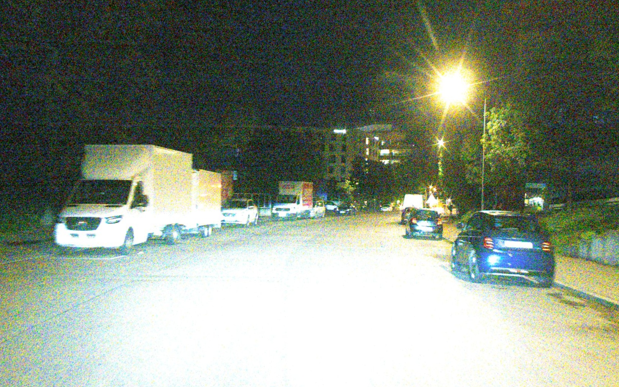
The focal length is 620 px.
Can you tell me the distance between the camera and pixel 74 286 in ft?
36.8

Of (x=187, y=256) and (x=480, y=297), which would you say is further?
(x=187, y=256)

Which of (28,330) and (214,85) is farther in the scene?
(214,85)

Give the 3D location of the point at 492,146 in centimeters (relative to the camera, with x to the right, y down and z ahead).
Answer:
(1105, -273, 3751)

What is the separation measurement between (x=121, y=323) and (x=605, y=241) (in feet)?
46.4

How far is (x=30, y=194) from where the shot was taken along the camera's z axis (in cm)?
2323

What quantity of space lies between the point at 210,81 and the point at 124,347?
34.7m

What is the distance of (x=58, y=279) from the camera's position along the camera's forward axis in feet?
39.8

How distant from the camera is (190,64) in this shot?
31416mm

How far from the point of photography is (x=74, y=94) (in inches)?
876

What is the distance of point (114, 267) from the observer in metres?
14.5

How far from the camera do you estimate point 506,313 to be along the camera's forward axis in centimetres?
958

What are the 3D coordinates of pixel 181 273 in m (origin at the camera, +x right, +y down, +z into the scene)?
(-2.77, 1.66, 13.38)

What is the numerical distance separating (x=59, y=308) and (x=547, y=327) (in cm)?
686

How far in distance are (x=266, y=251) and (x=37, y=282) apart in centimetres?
891

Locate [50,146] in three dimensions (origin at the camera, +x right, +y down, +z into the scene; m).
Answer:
(-10.45, -1.82, 24.90)

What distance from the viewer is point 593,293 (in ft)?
38.0

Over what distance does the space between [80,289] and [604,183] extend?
6438 centimetres

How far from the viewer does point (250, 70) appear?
1468 inches

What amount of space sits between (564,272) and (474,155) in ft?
103

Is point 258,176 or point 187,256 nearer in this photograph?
point 187,256

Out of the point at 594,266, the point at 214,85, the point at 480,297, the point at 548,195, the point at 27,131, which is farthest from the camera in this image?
the point at 548,195

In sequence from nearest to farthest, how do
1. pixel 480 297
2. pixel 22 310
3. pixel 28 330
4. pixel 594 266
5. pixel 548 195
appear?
pixel 28 330 → pixel 22 310 → pixel 480 297 → pixel 594 266 → pixel 548 195
